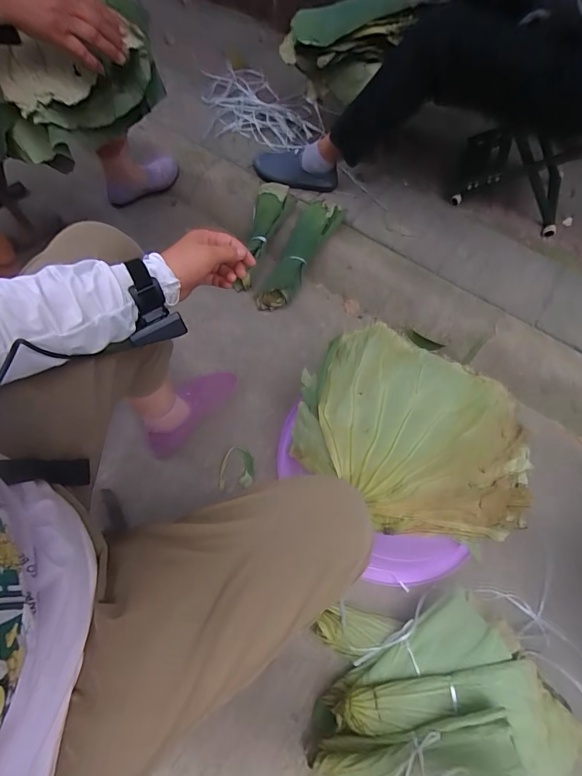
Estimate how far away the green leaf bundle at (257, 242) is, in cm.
114.8
